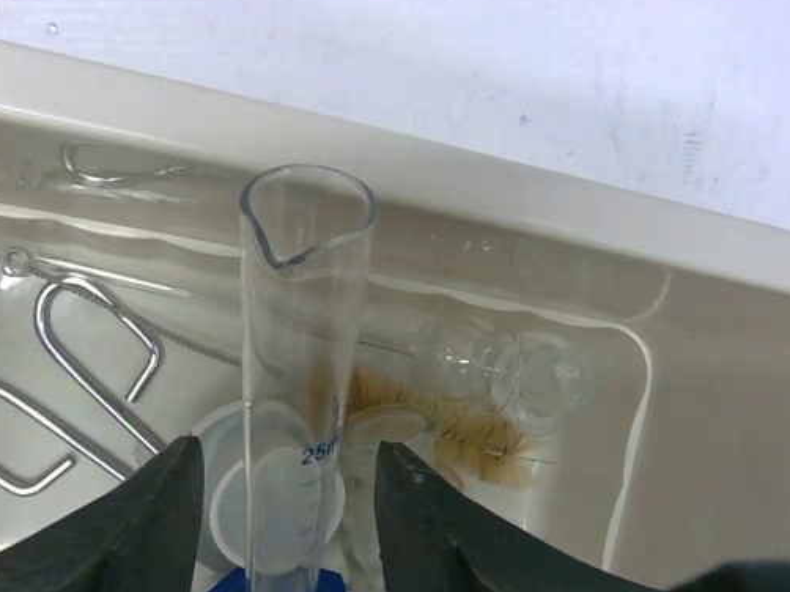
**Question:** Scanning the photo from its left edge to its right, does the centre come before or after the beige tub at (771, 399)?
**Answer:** before

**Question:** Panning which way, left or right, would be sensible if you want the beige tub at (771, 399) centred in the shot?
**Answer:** right

